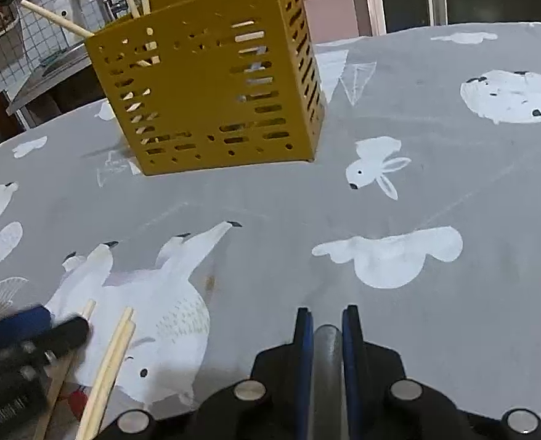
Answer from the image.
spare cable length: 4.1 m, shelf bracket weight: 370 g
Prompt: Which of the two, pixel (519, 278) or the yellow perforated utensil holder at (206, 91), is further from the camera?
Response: yellow perforated utensil holder at (206, 91)

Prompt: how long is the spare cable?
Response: The spare cable is 4.1 m long.

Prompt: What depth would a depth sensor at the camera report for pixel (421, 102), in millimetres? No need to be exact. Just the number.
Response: 279

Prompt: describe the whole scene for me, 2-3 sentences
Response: A mustard-yellow slotted container with sticks poking out of it stands on a grey surface printed with white clouds and animals. More thin wooden sticks are at the lower left, and dark gripper parts show along the bottom edge.

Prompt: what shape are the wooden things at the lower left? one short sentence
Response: They are long, thin, straight sticks.

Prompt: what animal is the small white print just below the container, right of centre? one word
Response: Rabbit

